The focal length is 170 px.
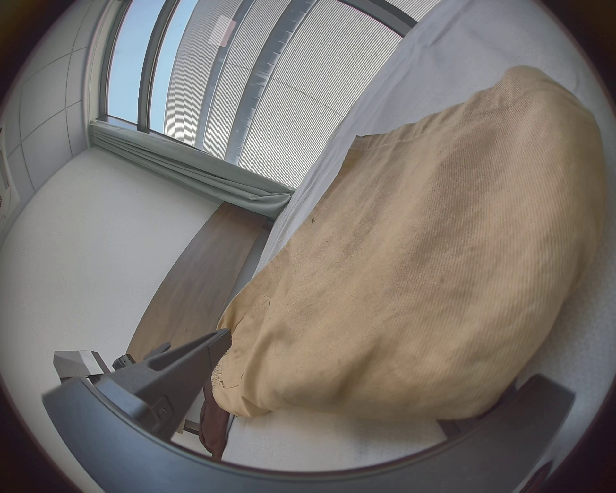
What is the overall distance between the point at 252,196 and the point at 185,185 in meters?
0.618

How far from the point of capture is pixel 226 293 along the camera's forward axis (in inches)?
34.82

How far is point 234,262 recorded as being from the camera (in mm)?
1025

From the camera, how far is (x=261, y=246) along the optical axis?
1188 mm

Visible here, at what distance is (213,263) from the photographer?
3.127ft

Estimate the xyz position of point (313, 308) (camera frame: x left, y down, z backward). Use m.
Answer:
(-0.004, 0.037, -0.098)

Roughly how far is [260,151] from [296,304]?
1.235 metres

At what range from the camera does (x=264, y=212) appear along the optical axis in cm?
121.2

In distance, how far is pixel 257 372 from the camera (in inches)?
4.31

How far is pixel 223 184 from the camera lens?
109.6cm

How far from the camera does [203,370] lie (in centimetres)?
5.6

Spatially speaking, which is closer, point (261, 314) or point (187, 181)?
point (261, 314)

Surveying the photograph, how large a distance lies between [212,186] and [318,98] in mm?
942

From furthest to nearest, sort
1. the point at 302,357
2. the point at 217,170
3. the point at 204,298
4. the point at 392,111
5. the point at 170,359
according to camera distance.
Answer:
the point at 217,170, the point at 204,298, the point at 392,111, the point at 302,357, the point at 170,359

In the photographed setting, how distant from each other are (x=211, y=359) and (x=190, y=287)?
97.7cm

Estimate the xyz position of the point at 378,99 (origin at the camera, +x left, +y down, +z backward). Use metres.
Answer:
(-0.147, -0.303, -0.257)

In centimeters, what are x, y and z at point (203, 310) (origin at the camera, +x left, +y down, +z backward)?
(55.5, 34.2, -77.1)

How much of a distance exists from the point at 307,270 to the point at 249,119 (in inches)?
49.30

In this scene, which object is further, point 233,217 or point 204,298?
point 233,217

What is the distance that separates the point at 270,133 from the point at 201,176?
59.8 cm

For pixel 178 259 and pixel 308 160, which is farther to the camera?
pixel 308 160

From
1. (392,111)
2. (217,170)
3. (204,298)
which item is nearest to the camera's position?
(392,111)

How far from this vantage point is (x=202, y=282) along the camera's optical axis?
85.9cm
